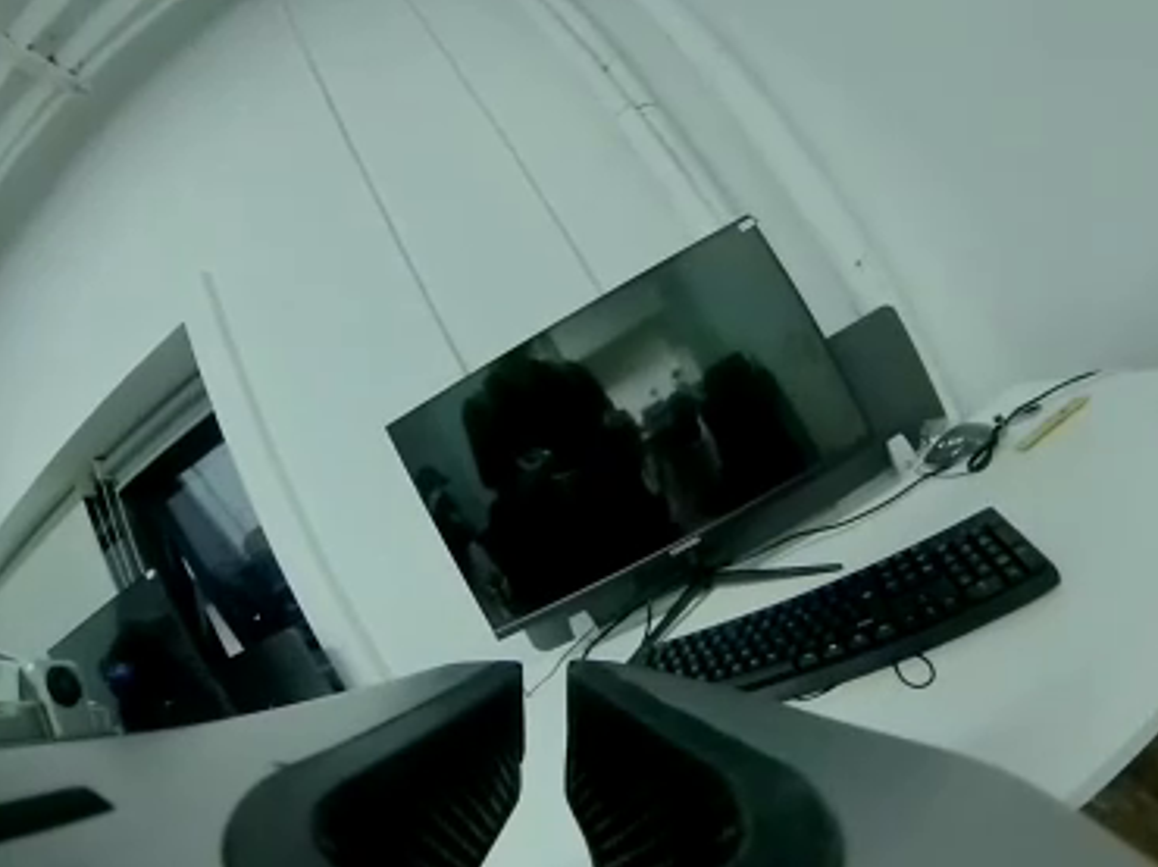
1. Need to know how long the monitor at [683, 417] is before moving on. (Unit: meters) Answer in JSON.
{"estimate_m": 0.632}
